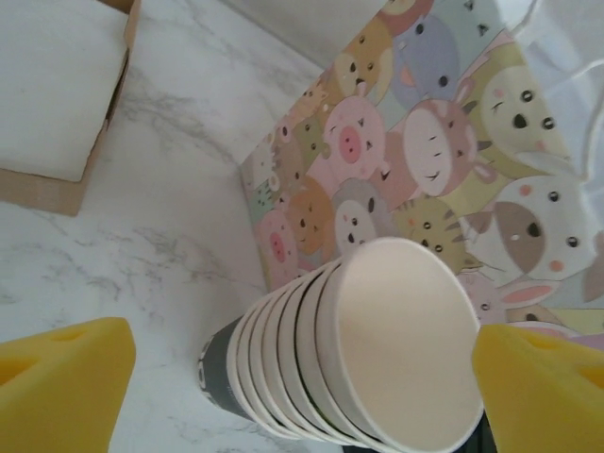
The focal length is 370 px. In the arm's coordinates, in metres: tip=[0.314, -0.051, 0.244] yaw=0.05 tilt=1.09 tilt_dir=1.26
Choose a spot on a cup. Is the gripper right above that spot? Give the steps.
Cup: pixel (397, 329)
Where the gripper would land: (125, 380)
Error right in the image ≈ 0.112 m
Error up in the image ≈ 0.026 m
Image right, in the arm's axes = (cos(yaw), sin(yaw)) = (cos(0.05), sin(0.05)) = (0.999, 0.050)
Image up, in the arm's axes = (-sin(yaw), cos(yaw)) = (-0.050, 0.999)
Move = error right × image right + error up × image up = 0.112 × (0.999, 0.050) + 0.026 × (-0.050, 0.999) = (0.111, 0.032) m
New position = tip + move = (0.314, -0.051) + (0.111, 0.032) = (0.425, -0.019) m
Distance to move = √(0.111² + 0.032²) = 0.116 m
Lined up (within 0.02 m)? 0.116 ≥ 0.02, so no
